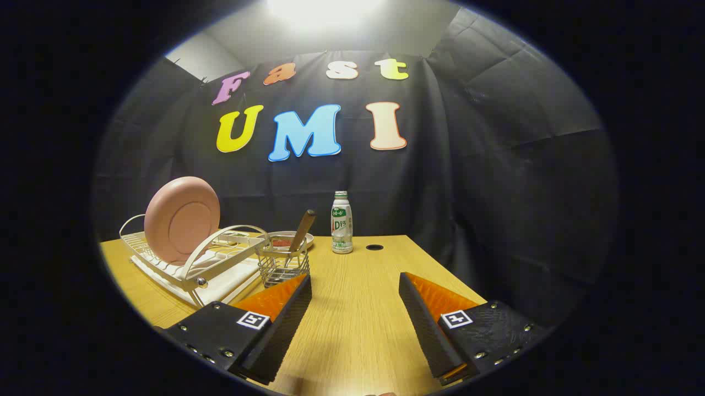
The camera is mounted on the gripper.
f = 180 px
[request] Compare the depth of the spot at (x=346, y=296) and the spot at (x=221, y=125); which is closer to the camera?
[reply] spot at (x=346, y=296)
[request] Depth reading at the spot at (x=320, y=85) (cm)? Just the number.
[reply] 76
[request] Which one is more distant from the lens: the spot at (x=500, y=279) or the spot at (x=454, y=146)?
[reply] spot at (x=454, y=146)
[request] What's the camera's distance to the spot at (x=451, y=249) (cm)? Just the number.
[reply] 70
